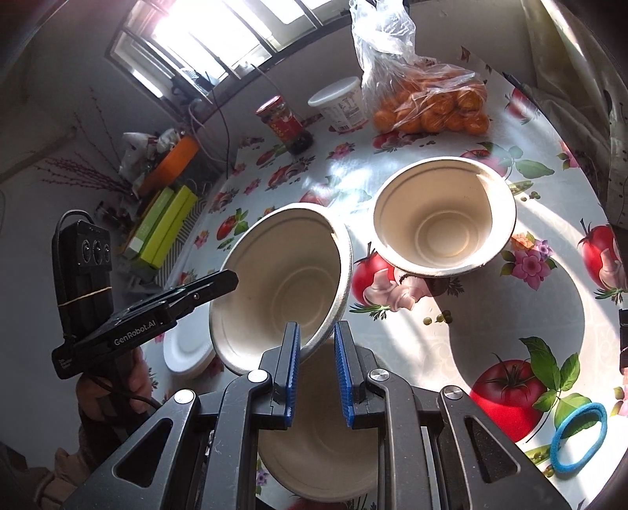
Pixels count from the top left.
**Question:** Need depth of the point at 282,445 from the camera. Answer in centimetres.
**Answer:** 15.9 cm

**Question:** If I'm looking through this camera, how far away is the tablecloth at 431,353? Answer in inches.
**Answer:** 6.7 in

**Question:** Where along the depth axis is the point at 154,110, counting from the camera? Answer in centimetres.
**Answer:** 58.4 cm

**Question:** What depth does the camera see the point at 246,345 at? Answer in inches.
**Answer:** 7.1 in

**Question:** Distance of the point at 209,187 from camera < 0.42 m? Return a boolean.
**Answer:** False

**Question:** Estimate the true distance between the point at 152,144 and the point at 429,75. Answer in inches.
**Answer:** 33.3 in

